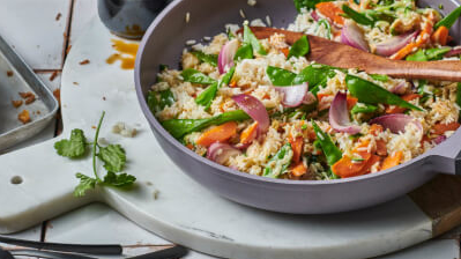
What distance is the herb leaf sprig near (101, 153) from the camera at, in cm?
109

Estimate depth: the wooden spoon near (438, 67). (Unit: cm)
107

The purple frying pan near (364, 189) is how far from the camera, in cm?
98

